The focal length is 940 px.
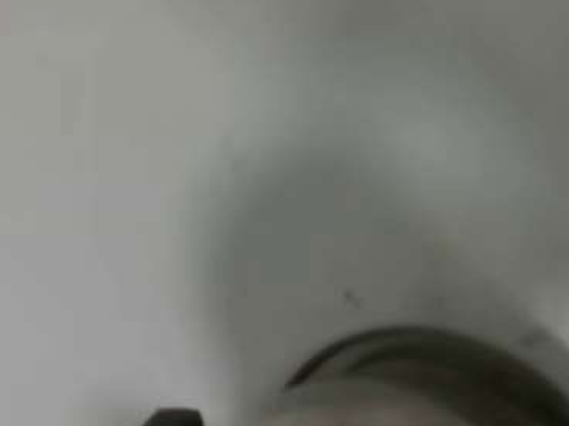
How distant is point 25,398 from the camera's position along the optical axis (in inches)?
11.32

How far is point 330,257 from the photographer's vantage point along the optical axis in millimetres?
217

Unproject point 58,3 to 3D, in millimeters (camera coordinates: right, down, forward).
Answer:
(-58, -54, 252)

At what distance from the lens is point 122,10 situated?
0.24 metres

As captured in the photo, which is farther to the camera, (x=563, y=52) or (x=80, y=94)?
(x=80, y=94)

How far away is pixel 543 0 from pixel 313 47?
0.05 meters

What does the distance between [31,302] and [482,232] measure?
14.3cm

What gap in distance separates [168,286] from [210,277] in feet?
0.05

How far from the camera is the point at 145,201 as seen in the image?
9.72 inches

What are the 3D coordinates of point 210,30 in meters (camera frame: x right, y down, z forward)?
(-0.017, -0.043, 0.225)

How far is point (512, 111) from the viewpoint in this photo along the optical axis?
186mm

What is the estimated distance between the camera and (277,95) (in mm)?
218

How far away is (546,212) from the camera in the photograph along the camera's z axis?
7.28 inches

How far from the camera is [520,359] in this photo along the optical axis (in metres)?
0.19

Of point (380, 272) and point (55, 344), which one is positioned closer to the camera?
point (380, 272)

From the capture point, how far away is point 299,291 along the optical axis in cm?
22.4

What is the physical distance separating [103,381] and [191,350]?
35mm

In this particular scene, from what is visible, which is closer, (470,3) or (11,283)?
(470,3)

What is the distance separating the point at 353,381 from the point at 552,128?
0.07m

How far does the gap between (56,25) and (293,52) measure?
0.07 metres

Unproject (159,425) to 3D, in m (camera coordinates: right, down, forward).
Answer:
(-0.014, 0.023, 0.106)
